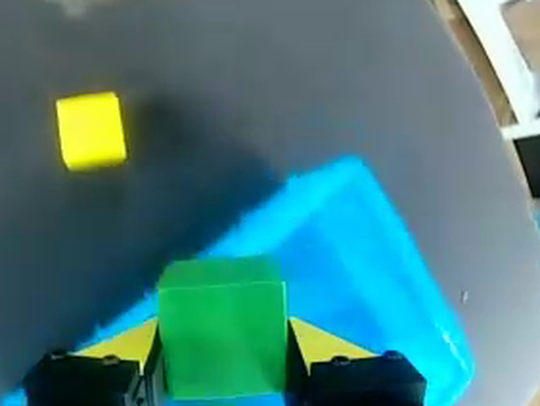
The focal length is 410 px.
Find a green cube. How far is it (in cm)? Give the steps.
Pixel: (221, 305)
Endpoints: (159, 330), (286, 325)
Apparent size = √((286 - 159)² + (330 - 325)²) = 127 px
True size ≈ 3.3 cm
Depth = focal length × true size / apparent size = 410 × 3.3 / 127 = 10.7 cm
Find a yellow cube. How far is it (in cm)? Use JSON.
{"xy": [89, 121], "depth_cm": 18.1}
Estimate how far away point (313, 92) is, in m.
0.25
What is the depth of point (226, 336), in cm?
9.9
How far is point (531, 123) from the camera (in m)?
1.23
